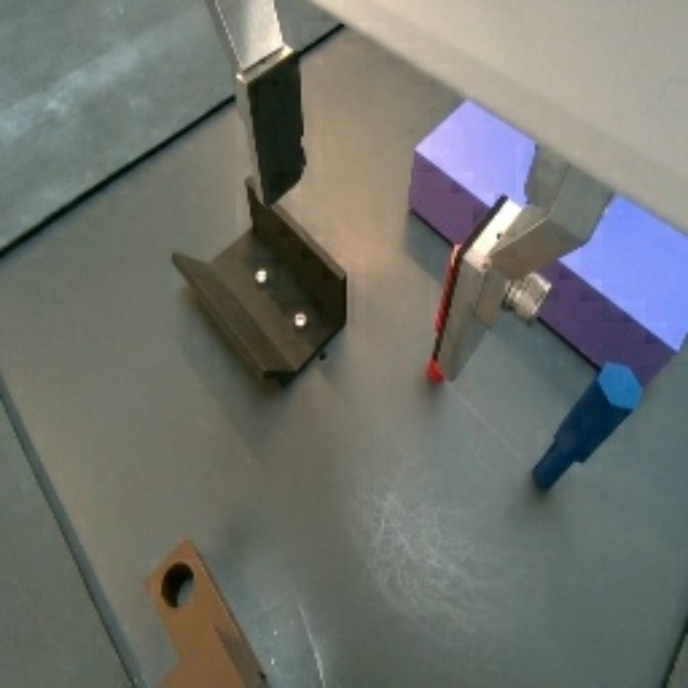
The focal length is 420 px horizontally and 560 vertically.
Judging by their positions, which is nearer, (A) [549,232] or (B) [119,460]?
(A) [549,232]

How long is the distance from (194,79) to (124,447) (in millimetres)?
322

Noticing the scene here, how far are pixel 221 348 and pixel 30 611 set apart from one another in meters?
0.18

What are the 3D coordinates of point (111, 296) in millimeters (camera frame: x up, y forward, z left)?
(31, 372, 201)

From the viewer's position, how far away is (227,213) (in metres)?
0.41

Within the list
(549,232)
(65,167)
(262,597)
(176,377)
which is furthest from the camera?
(65,167)

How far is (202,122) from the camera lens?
0.48 meters

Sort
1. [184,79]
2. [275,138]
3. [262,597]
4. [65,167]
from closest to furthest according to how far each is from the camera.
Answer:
[275,138] → [262,597] → [65,167] → [184,79]

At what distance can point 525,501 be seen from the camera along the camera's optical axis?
0.29 metres

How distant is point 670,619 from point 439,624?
0.15 m

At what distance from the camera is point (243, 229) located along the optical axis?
0.41 m

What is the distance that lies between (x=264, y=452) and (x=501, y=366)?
7.69 inches

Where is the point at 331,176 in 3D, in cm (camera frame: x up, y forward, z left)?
(13.1, 43.7, 0.5)

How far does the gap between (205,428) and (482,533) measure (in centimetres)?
20.8

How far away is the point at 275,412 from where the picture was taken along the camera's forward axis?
12.77 inches

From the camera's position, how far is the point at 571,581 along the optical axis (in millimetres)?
272

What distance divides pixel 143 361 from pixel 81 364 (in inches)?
2.01

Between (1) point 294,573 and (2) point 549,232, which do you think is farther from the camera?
(1) point 294,573

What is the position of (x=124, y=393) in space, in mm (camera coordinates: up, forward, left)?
(-30, 331, 168)

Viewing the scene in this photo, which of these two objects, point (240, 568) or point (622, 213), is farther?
point (622, 213)

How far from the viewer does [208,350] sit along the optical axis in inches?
13.69

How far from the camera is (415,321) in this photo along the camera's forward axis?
14.17 inches

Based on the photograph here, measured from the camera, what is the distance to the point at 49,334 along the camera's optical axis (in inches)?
13.99
